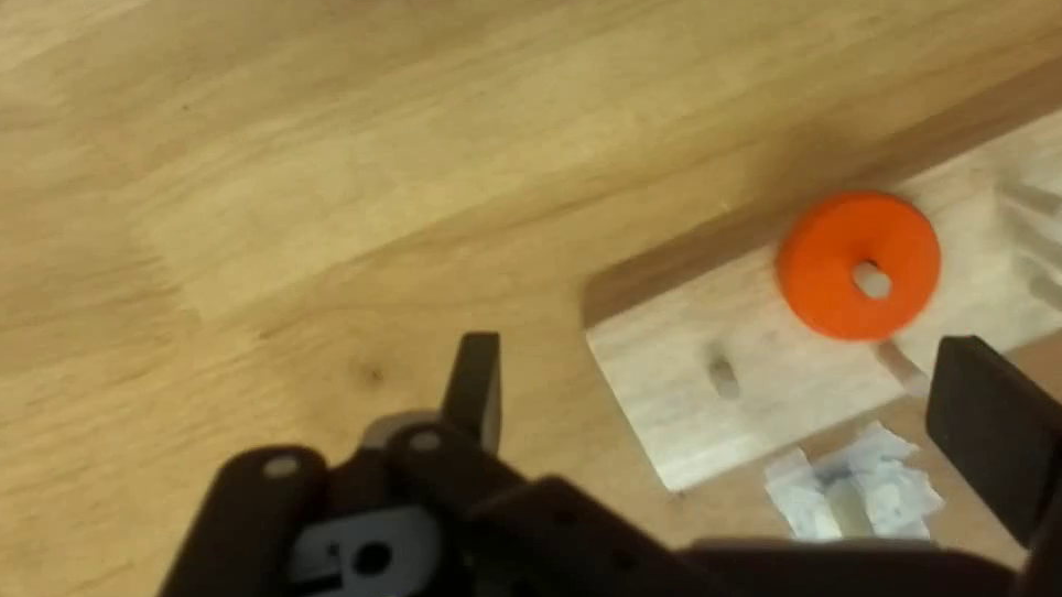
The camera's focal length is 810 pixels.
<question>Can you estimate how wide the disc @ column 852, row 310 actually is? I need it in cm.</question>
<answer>3.7 centimetres</answer>
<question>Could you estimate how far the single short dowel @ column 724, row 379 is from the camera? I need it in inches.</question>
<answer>8.2 inches</answer>
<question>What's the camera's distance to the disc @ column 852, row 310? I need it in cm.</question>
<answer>19.5 centimetres</answer>
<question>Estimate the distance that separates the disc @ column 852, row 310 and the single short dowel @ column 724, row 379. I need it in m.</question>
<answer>0.037 metres</answer>
